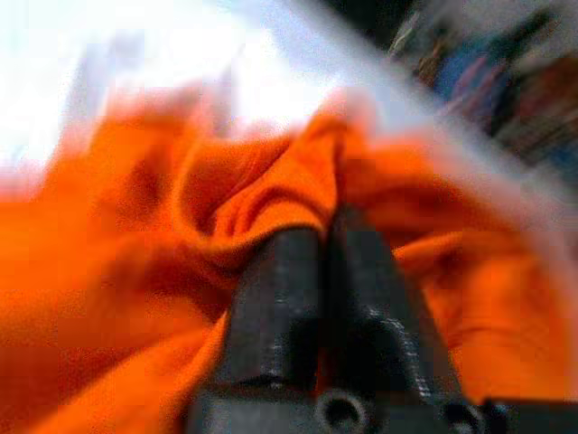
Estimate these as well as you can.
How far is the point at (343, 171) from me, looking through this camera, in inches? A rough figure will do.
Approx. 4 in
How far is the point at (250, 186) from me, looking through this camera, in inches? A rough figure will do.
Approx. 3 in
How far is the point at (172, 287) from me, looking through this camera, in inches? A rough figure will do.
Approx. 3 in
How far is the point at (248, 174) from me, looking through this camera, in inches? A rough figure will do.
Approx. 4 in
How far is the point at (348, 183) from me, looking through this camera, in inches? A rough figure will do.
Approx. 4 in
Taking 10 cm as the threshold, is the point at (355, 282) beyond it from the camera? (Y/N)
N
